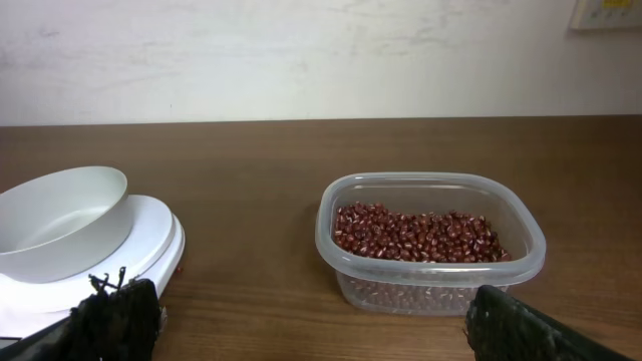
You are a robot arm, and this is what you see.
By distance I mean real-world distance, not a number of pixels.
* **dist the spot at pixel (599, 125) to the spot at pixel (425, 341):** 51.8 cm
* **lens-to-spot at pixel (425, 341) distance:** 24.2 cm
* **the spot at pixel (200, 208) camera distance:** 39.9 cm
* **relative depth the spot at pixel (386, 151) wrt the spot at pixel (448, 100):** -8.1 cm
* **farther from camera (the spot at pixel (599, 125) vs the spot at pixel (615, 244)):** the spot at pixel (599, 125)
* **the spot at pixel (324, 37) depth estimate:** 53.7 cm
